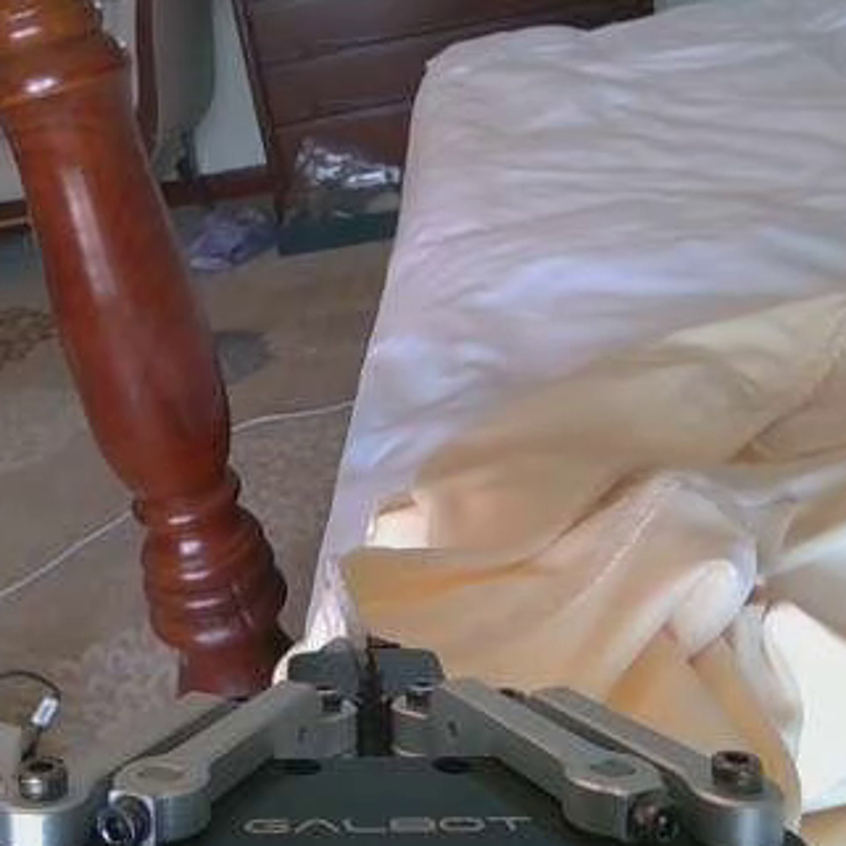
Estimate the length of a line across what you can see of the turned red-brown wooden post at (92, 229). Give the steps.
Physical size ≈ 7.8 cm
Edges: (41, 246), (161, 208)
Apparent size = sqrt((161 - 41)^2 + (246 - 208)^2) = 126 px
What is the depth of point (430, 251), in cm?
82.3
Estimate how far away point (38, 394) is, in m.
2.427
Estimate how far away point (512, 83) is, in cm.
131.5
